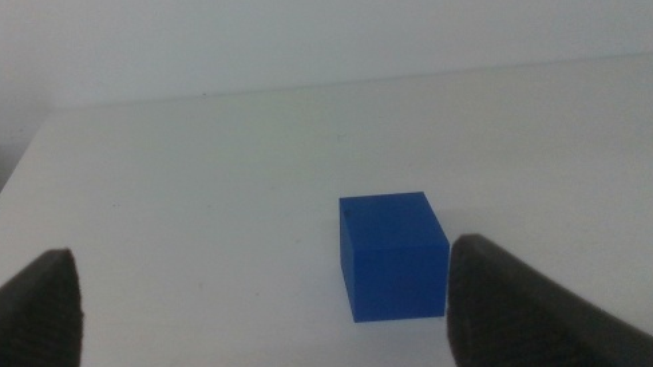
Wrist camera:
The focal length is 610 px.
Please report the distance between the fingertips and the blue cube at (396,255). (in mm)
221
